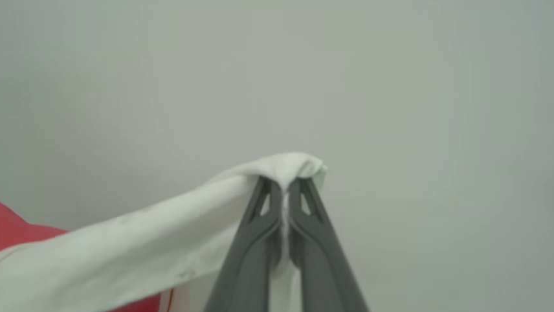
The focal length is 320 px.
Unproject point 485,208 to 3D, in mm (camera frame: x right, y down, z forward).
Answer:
(278, 70, 412)

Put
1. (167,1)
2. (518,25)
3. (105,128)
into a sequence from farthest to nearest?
1. (105,128)
2. (167,1)
3. (518,25)

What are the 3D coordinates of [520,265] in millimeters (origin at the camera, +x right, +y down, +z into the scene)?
(344, 155, 429)

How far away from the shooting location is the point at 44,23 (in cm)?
41.8

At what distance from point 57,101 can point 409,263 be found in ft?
1.826

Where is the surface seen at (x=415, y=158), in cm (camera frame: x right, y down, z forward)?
(17.9, 0.4, 40.2)

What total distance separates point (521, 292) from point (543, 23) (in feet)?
1.215

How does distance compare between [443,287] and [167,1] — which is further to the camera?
[443,287]

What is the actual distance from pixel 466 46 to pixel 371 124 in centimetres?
13.3

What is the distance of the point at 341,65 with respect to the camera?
38.1 centimetres

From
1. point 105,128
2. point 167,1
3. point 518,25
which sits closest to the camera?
point 518,25

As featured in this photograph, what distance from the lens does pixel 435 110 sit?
36.8cm

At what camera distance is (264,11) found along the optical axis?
0.379 m

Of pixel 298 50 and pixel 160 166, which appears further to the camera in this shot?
pixel 160 166

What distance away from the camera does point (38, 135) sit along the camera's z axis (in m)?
0.467

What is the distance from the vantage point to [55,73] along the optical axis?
1.428 feet

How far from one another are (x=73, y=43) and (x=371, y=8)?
0.387 m

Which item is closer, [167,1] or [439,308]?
[167,1]

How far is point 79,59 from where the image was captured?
1.395ft

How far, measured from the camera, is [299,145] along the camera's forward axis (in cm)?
41.8

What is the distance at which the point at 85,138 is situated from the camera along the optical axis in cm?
45.8

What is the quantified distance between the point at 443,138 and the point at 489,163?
0.221 feet

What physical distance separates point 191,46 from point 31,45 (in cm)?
23.3
